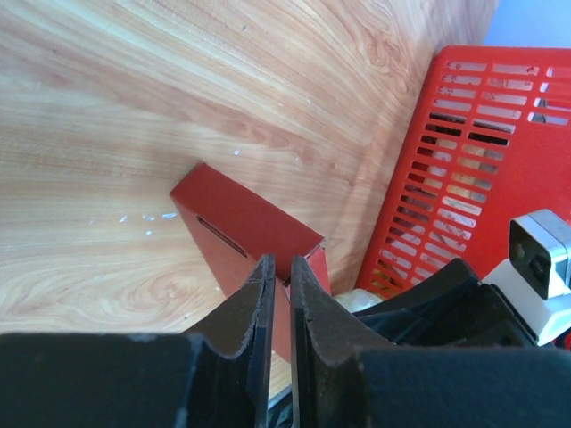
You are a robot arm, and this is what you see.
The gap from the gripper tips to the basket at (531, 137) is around 36.1 cm.
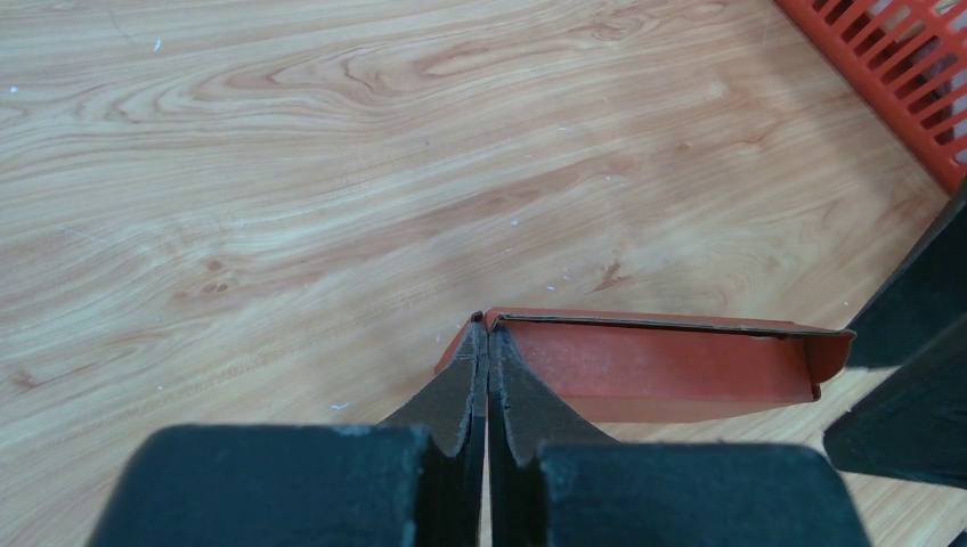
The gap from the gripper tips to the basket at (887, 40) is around 38.4 cm.
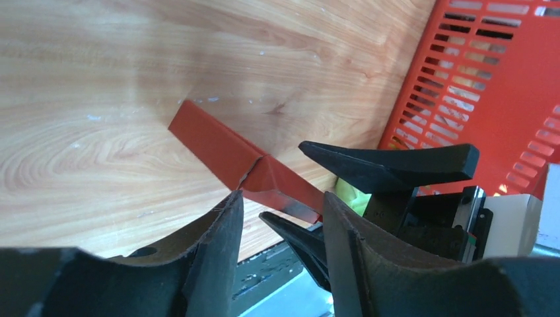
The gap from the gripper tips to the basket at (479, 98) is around 36.4 cm.
